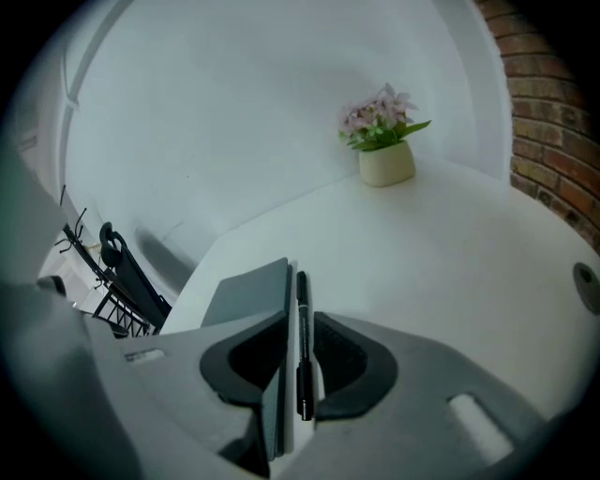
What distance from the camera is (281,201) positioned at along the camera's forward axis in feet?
1.536

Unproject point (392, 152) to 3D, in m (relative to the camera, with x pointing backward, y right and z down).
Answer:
(-0.233, 0.187, -0.178)

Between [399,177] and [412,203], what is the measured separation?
99 mm

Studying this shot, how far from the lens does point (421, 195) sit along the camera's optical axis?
0.662 ft

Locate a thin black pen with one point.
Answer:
(303, 356)

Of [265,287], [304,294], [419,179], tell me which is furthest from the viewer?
[419,179]

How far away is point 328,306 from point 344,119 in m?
0.356

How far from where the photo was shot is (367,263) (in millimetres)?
160

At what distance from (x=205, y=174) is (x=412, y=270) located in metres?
0.591

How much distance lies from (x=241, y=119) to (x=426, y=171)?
20.02 inches

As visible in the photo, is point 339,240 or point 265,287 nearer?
point 265,287

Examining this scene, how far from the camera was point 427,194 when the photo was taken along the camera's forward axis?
19.5 cm

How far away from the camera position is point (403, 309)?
0.340ft

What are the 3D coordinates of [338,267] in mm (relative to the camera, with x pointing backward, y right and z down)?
(-176, 49, 36)

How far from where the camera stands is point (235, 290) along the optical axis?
21.0 cm

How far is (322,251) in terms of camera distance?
21.1cm

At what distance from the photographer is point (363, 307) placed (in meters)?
0.124

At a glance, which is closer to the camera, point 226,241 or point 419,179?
point 419,179
